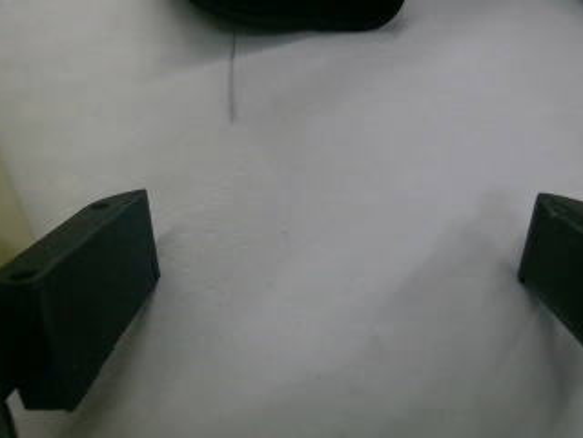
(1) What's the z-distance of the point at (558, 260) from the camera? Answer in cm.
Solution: The camera is 7.5 centimeters from the point at (558, 260).
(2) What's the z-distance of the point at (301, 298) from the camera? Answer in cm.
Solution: The camera is 9.6 centimeters from the point at (301, 298).
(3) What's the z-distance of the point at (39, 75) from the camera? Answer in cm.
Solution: The camera is 12.8 centimeters from the point at (39, 75).
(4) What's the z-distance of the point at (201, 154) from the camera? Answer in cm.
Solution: The camera is 11.4 centimeters from the point at (201, 154).
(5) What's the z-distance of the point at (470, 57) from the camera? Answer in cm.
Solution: The camera is 12.7 centimeters from the point at (470, 57).
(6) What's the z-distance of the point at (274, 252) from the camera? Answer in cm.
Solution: The camera is 10.1 centimeters from the point at (274, 252).
